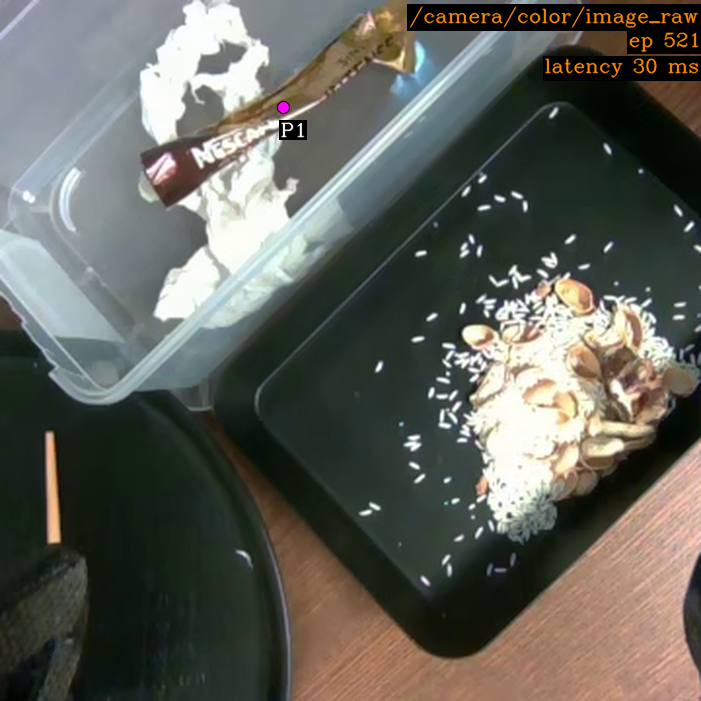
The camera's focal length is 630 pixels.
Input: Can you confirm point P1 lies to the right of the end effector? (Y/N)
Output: N.
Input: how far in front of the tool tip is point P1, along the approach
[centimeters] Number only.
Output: 29.7
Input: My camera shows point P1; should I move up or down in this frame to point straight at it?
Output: up
